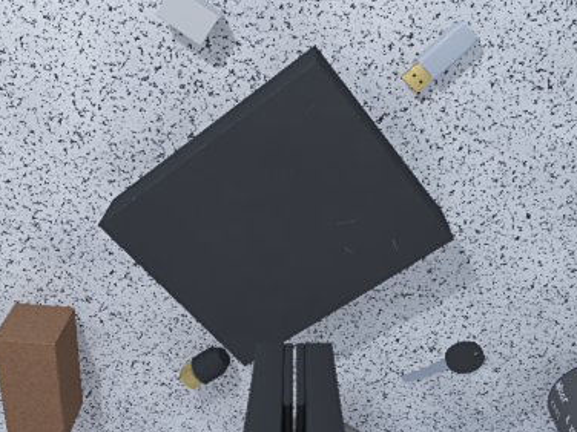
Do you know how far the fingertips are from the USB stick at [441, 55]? 0.238 metres
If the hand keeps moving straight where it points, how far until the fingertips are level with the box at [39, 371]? 0.199 metres
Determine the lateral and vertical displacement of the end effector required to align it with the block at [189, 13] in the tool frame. left by 0.054 metres and up by 0.038 metres
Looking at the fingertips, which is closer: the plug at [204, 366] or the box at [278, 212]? the box
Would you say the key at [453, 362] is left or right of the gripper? right
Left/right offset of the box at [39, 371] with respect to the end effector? left by 0.162 metres
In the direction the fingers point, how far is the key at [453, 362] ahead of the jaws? 0.232 metres
